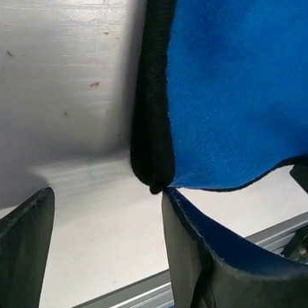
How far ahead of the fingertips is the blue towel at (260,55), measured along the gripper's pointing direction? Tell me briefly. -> Looks like 0.042 m.
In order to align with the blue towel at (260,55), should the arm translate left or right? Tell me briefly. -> From what I can see, right.
